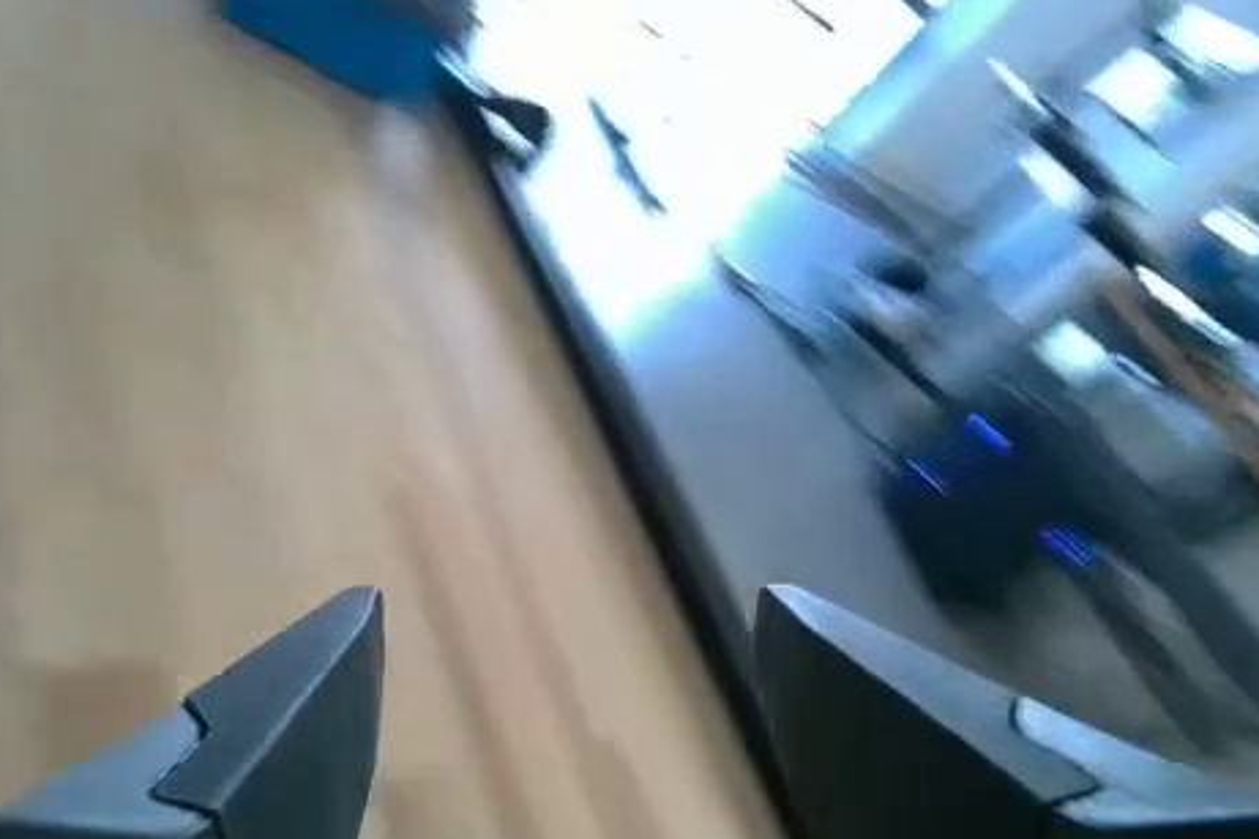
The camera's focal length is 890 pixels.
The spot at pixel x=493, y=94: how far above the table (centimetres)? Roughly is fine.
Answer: approx. 3 centimetres
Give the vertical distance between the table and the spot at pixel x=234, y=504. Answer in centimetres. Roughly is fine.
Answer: approx. 0 centimetres
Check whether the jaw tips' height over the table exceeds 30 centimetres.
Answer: no
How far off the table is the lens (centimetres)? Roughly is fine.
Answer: approx. 25 centimetres
